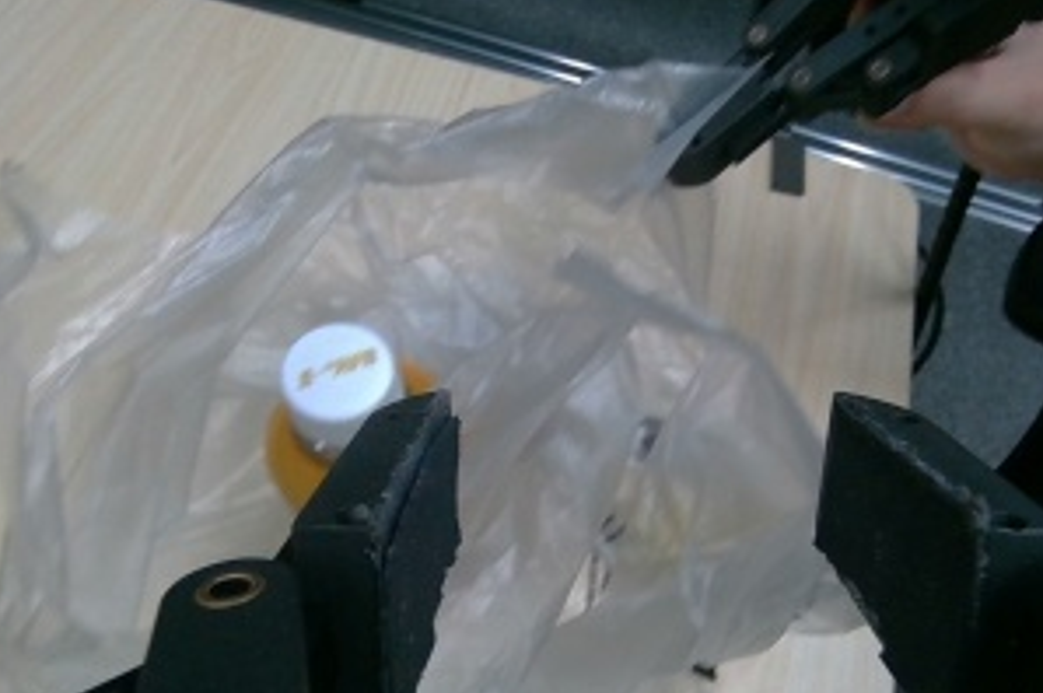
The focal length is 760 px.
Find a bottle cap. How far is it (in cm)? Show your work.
Location: (341, 369)
Endpoints: (291, 420), (382, 339)
Span in the image = √((382 − 291)² + (420 − 339)²) = 122 px
True span ≈ 3.2 cm
Distance = focal length × true span / span in the image = 760 × 3.2 / 122 = 19.9 cm
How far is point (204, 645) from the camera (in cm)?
6.1
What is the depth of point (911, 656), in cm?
8.2
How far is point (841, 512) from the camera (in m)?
0.099
